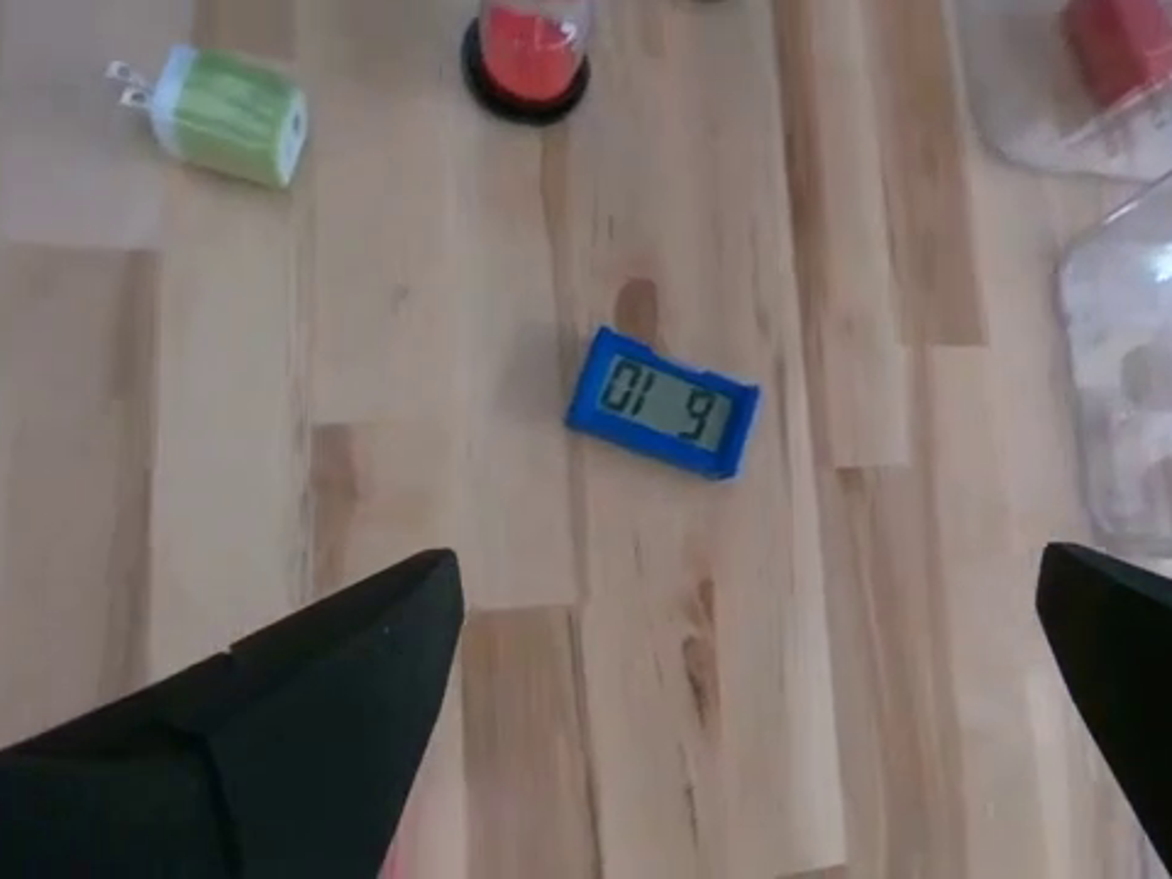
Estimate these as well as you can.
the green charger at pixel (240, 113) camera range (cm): 23.4
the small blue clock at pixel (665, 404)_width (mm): 34
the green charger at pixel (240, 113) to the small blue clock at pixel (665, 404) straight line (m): 0.158
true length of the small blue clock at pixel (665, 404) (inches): 2.5
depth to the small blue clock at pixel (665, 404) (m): 0.279
